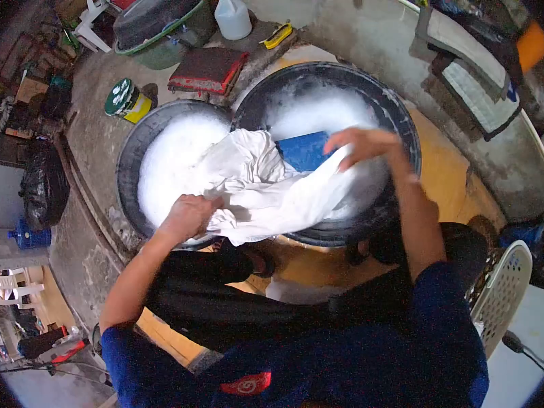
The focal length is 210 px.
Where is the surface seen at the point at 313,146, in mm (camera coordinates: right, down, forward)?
(122, -170, 596)

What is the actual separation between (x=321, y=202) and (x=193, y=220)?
263mm

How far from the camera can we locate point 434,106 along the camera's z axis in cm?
58.7

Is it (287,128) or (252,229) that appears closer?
(252,229)

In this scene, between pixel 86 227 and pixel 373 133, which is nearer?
pixel 373 133

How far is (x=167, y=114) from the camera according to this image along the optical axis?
0.628 meters

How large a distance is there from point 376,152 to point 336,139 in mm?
93

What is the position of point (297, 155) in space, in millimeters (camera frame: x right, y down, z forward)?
(70, -134, 566)

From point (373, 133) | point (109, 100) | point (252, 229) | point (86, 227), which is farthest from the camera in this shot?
point (86, 227)

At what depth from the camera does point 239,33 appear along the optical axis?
71.5 cm

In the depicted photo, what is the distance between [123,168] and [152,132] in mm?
173

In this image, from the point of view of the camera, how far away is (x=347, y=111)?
23.77 inches

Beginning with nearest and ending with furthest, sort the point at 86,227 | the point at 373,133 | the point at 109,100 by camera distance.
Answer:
the point at 373,133 → the point at 109,100 → the point at 86,227

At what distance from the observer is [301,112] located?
64.2cm

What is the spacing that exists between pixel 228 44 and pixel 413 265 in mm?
1076

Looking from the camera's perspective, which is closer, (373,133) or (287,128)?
(373,133)

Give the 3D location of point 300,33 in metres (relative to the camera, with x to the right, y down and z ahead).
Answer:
(0.128, -0.774, 0.705)

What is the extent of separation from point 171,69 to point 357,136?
918 mm

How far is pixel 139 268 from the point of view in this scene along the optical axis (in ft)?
0.906

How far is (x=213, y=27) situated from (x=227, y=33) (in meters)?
0.121

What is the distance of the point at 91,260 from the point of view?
0.830 metres

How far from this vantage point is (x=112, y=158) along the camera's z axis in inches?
31.86

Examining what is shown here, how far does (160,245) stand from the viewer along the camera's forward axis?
30.8 cm
